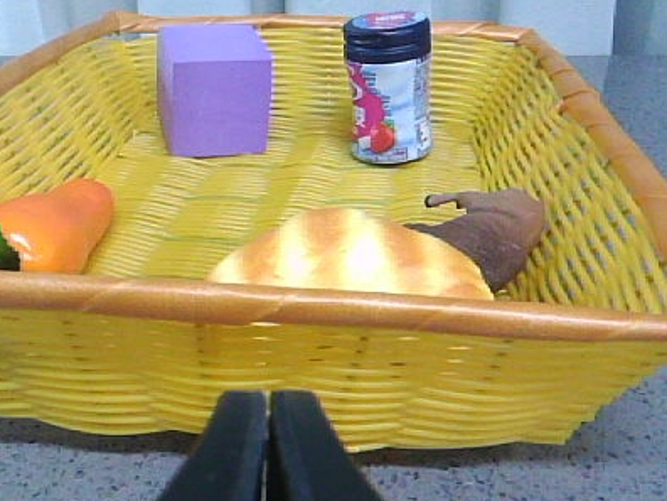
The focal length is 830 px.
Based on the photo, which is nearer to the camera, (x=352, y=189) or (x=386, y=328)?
(x=386, y=328)

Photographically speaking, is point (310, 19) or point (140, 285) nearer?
point (140, 285)

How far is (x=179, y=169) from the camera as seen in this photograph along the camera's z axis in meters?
0.468

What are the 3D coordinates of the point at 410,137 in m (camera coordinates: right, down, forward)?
(0.043, -0.063, 0.472)

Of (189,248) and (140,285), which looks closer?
(140,285)

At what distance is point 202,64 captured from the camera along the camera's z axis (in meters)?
0.454

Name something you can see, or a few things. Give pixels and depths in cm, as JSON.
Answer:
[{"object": "bread roll", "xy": [347, 253], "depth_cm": 27.7}]

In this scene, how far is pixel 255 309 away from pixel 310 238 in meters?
0.077

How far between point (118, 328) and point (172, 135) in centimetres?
27.0

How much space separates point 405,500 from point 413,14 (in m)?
0.298

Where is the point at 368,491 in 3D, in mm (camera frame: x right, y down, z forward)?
(3, 24, 85)

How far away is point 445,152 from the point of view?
497mm

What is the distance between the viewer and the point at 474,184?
1.500ft

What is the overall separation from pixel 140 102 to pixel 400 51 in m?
0.177

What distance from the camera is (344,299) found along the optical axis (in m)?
0.213

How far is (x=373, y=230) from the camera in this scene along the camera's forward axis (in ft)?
0.931

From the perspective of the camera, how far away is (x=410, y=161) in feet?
1.567

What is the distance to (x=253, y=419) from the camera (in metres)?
0.102
